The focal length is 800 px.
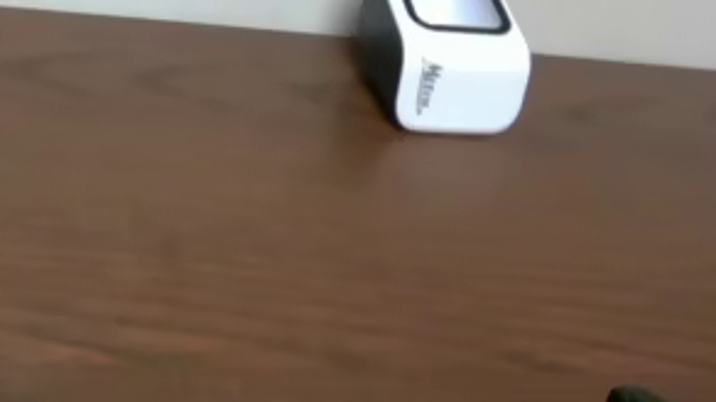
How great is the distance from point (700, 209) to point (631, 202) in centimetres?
4.8

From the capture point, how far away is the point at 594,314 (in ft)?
1.386

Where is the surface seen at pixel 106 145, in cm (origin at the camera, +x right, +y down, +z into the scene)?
(-14.1, -3.1, 42.9)

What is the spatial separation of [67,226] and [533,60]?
0.448 meters

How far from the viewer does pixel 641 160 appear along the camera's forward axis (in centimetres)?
57.5

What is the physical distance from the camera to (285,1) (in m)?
0.588

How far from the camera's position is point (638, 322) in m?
0.429

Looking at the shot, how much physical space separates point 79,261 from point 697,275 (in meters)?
0.332

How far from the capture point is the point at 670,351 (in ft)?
1.361

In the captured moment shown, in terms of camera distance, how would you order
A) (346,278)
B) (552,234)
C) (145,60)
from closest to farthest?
(346,278)
(552,234)
(145,60)

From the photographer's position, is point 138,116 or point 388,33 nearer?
point 138,116

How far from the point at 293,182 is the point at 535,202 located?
0.148 metres

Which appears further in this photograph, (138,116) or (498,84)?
(498,84)

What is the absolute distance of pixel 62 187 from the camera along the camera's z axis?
39.0 cm

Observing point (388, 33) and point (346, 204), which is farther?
point (388, 33)

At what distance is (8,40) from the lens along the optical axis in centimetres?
50.1

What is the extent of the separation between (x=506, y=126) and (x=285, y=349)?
0.255m

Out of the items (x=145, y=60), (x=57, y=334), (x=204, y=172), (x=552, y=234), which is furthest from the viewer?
(x=145, y=60)

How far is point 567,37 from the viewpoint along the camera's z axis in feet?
2.207

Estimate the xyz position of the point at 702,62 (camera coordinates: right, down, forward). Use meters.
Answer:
(0.279, -0.117, 0.721)

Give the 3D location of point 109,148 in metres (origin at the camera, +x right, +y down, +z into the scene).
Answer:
(-0.139, -0.029, 0.428)

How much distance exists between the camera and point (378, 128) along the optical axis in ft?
1.726

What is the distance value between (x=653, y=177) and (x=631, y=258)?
107 millimetres
